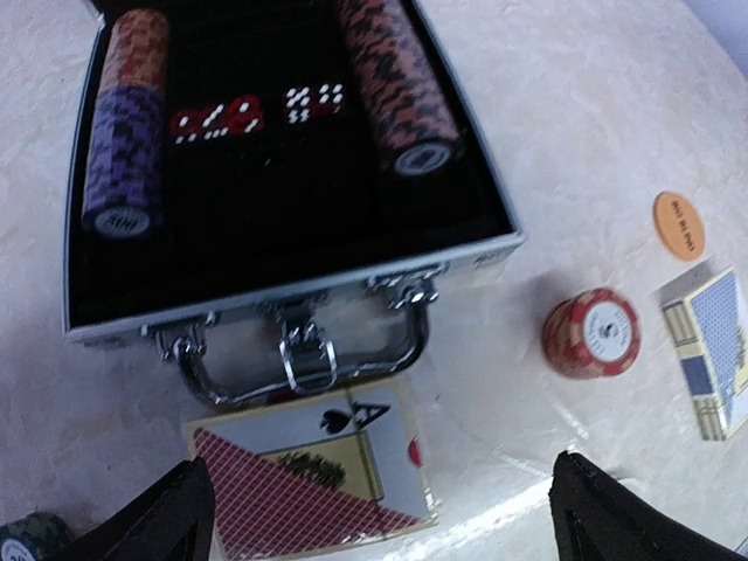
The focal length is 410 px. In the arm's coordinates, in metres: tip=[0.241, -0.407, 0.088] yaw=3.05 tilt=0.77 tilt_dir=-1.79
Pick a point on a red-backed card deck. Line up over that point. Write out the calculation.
Red-backed card deck: at (316, 476)
Going straight down, the gripper lands at: (361, 458)
Offset right in the picture ≈ -0.017 m
Offset up in the picture ≈ -0.007 m
Picture right, in the arm's axes = (cos(yaw), sin(yaw)) = (cos(3.05), sin(3.05)) = (-0.996, 0.091)
Picture up, in the arm's axes = (-sin(yaw), cos(yaw)) = (-0.091, -0.996)
Move = offset right × picture right + offset up × picture up = -0.017 × (-0.996, 0.091) + (-0.007) × (-0.091, -0.996) = (0.018, 0.005) m
New position = tip + move = (0.241, -0.407) + (0.018, 0.005) = (0.259, -0.402) m
Distance to move = √(0.018² + 0.005²) = 0.019 m
Already lined up (within 0.02 m)? 0.019 < 0.02, so yes
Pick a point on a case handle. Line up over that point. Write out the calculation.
Case handle: at (312, 368)
Going straight down, the gripper lands at: (361, 458)
Offset right in the picture ≈ -0.018 m
Offset up in the picture ≈ 0.036 m
Picture right, in the arm's axes = (cos(yaw), sin(yaw)) = (cos(3.05), sin(3.05)) = (-0.996, 0.091)
Picture up, in the arm's axes = (-sin(yaw), cos(yaw)) = (-0.091, -0.996)
Move = offset right × picture right + offset up × picture up = -0.018 × (-0.996, 0.091) + 0.036 × (-0.091, -0.996) = (0.015, -0.037) m
New position = tip + move = (0.241, -0.407) + (0.015, -0.037) = (0.256, -0.444) m
Distance to move = √(0.015² + (-0.037)²) = 0.040 m
Already lined up (within 0.02 m)? 0.040 ≥ 0.02, so no
